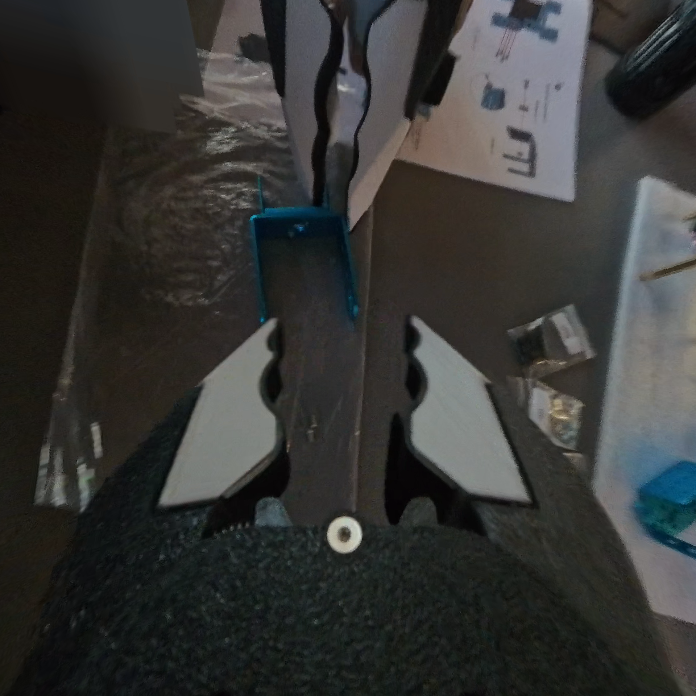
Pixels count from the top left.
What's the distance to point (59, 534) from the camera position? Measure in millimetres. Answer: 159
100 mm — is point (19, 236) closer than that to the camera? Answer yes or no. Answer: no
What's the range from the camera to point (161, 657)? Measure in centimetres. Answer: 4
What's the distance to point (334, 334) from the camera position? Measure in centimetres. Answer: 19
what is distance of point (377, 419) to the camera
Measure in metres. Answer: 0.19
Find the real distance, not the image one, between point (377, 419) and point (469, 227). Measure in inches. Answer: 6
